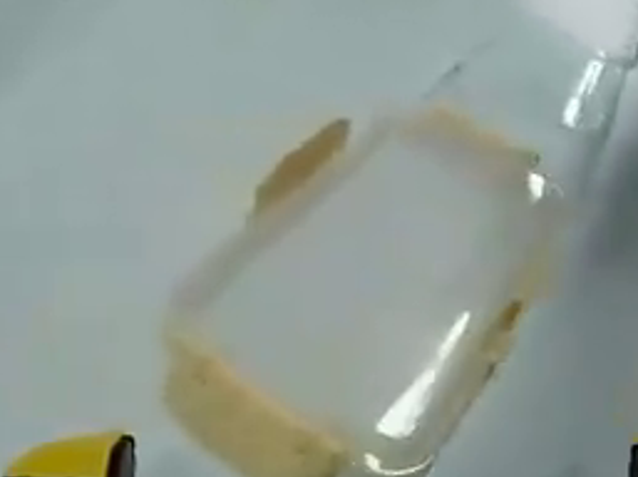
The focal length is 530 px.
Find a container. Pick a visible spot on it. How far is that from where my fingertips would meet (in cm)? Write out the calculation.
Where the fingertips would meet: pixel (378, 404), depth ~ 12.4 cm
Container: pixel (341, 331), depth ~ 19.1 cm
Ahead = object depth - fingertip depth = 19.1 - 12.4 = 6.7 cm
Right of the fingertips ~ -1.5 cm
Down from the fingertips ~ -0.2 cm
Distance = sqrt(ahead**2 + right**2 + down**2) = sqrt(6.7**2 + (-1.5)**2 + (-0.2)**2) = 6.9 cm
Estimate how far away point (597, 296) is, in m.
0.224
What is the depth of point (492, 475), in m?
0.158
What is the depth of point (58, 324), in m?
0.169
